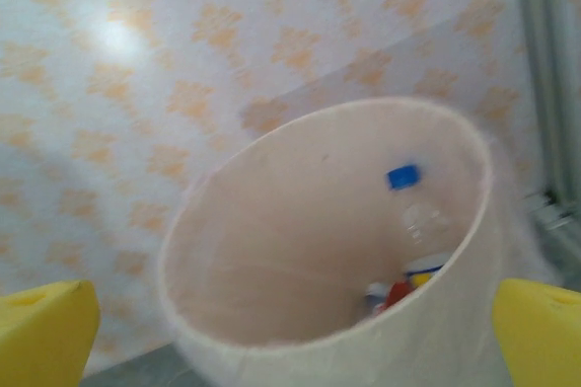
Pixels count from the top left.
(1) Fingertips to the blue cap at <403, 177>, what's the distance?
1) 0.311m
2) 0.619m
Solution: 1) 0.311m
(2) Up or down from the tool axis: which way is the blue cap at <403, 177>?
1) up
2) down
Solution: 2) down
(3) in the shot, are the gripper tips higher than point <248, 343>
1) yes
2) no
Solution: 1) yes
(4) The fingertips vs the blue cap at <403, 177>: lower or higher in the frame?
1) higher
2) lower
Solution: 2) lower
